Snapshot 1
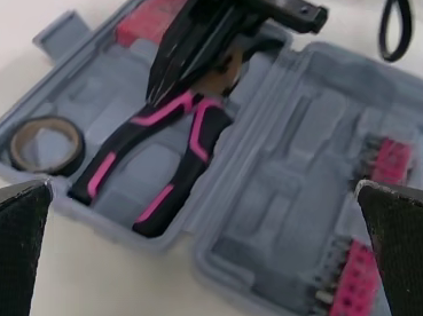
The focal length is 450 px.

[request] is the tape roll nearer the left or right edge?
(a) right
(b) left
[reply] b
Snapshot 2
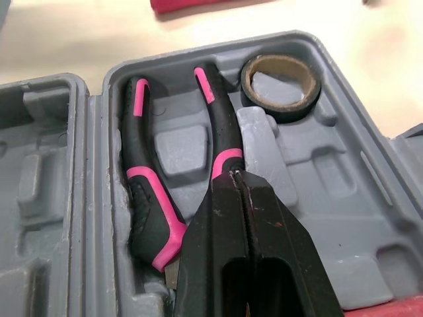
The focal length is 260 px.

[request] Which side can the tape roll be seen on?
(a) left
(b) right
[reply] b
